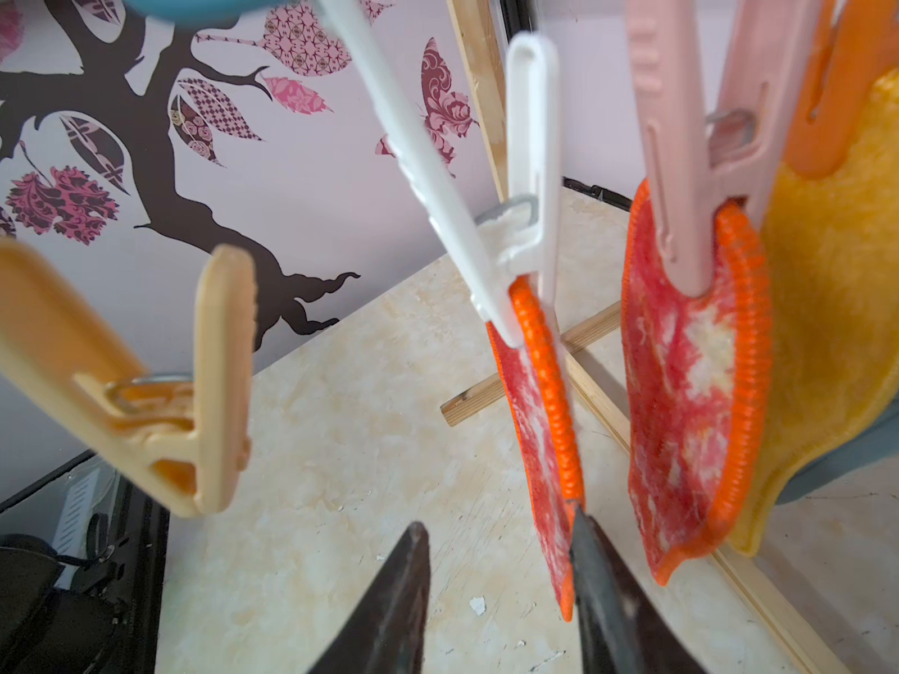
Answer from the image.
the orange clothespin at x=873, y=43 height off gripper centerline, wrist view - 10.2 cm up
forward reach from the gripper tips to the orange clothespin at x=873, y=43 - 3.4 cm
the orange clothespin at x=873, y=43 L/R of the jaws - Right
